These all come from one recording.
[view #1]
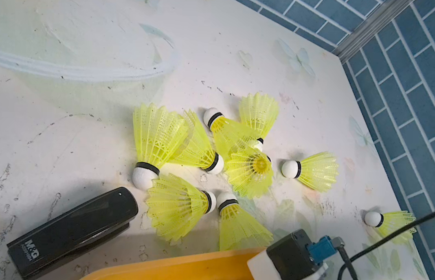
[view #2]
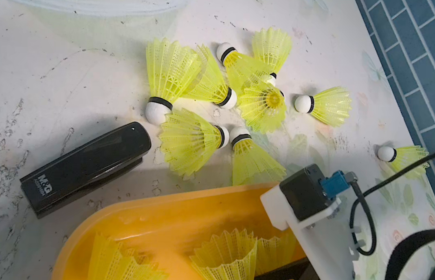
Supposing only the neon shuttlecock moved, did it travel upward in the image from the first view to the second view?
yes
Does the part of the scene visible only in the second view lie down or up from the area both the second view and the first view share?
down
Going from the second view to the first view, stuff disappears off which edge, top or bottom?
bottom
